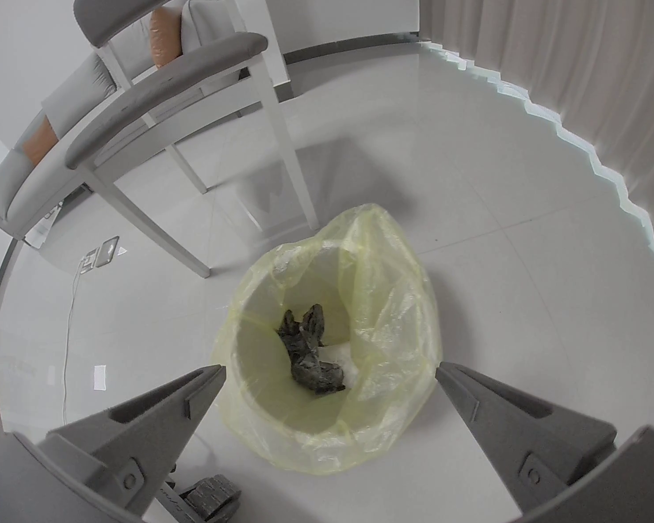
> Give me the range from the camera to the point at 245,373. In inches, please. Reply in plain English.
Looking through the camera, the point at 245,373 is about 9.1 inches away.
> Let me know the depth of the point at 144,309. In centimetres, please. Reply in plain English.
The point at 144,309 appears at a camera distance of 59.0 centimetres.
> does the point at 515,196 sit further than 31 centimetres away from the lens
yes
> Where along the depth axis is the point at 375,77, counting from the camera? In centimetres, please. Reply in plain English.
The point at 375,77 has a depth from the camera of 103.4 centimetres.
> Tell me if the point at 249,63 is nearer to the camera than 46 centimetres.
yes
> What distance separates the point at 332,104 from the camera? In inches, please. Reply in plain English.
Seen from the camera, the point at 332,104 lies at a depth of 36.3 inches.
